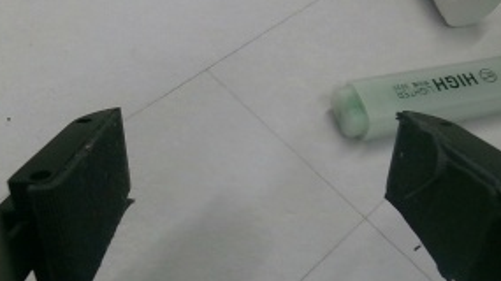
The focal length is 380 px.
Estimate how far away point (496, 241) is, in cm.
7.5
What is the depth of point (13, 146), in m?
0.15
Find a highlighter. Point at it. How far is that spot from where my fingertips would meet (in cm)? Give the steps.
Where the fingertips would meet: at (250, 153), depth ≈ 10.8 cm
Highlighter: at (468, 90), depth ≈ 15.2 cm
Forward = object depth − fingertip depth = 15.2 − 10.8 = 4.4 cm
Right of the fingertips ≈ 8.9 cm
Down from the fingertips ≈ -2.7 cm
Straight-line distance = √(forward² + right² + down²) = √(4.4² + 8.9² + (-2.7)²) = 10.3 cm
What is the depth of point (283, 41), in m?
0.18
